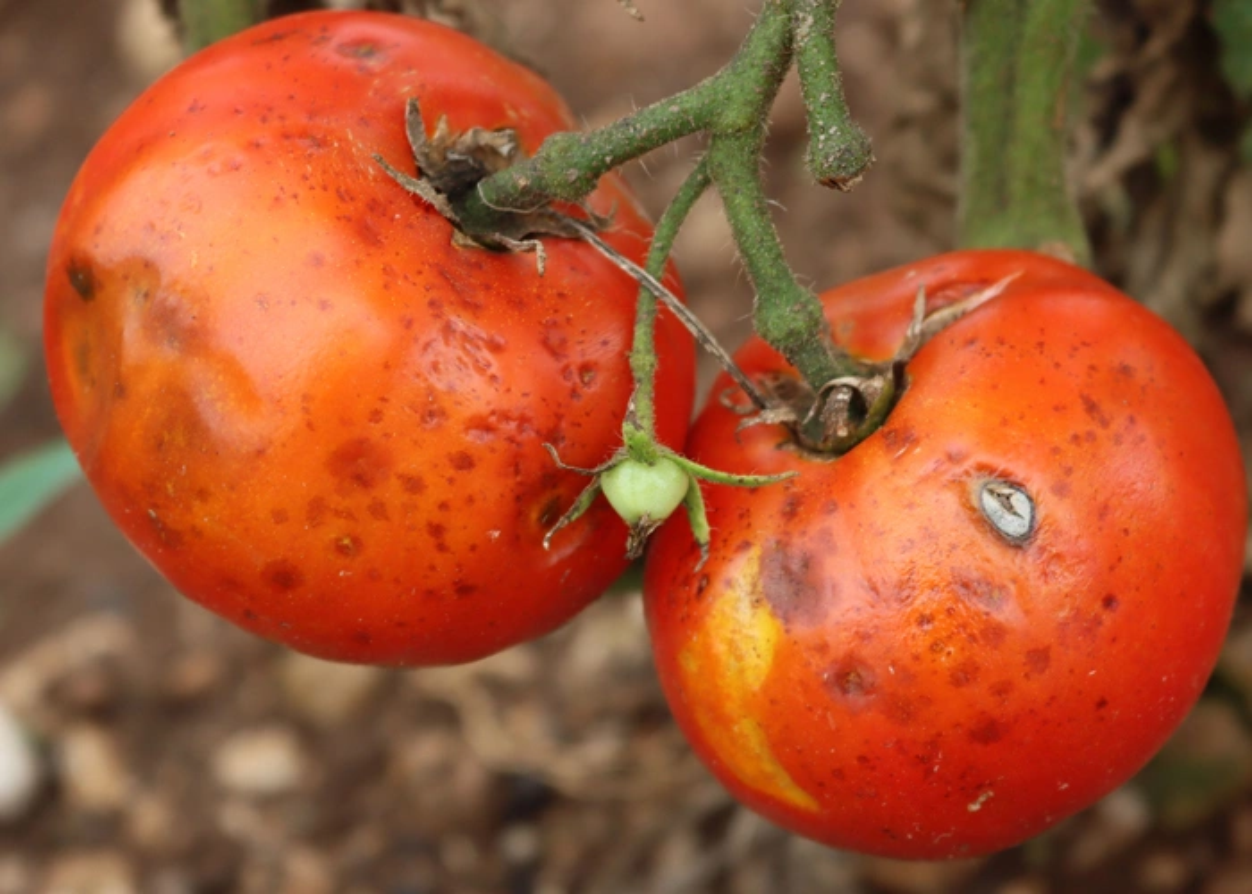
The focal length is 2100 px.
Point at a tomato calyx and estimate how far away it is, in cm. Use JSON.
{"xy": [854, 392], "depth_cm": 23.6}
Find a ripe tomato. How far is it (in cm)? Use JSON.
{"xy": [342, 351], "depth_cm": 22.1}
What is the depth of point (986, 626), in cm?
22.3
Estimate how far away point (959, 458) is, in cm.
22.6
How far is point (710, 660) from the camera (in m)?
0.237
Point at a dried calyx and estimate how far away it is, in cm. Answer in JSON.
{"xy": [465, 174], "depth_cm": 23.7}
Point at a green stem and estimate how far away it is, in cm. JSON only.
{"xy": [648, 315], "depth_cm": 23.0}
